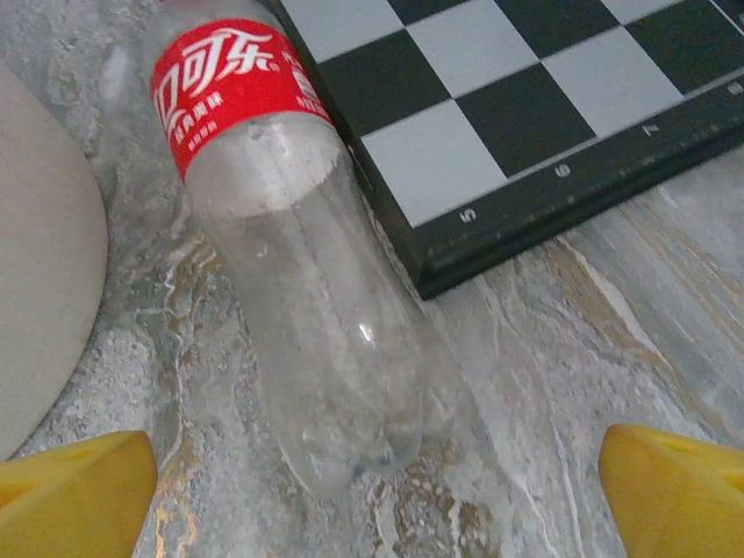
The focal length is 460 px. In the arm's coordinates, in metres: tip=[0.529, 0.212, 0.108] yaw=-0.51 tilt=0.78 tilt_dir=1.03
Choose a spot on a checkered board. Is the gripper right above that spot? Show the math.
Checkered board: at (500, 121)
Going straight down, the gripper lands at: (372, 446)
Gap right in the image ≈ 0.050 m
Gap up in the image ≈ 0.115 m
Image right, in the arm's axes = (cos(yaw), sin(yaw)) = (cos(-0.51), sin(-0.51)) = (0.873, -0.488)
Image up, in the arm's axes = (-sin(yaw), cos(yaw)) = (0.488, 0.873)
Move = gap right × image right + gap up × image up = 0.050 × (0.873, -0.488) + 0.115 × (0.488, 0.873) = (0.100, 0.076) m
Target = tip + move = (0.529, 0.212) + (0.100, 0.076) = (0.629, 0.288) m
Distance to move = √(0.100² + 0.076²) = 0.126 m
Lined up (within 0.02 m)? 0.126 ≥ 0.02, so no
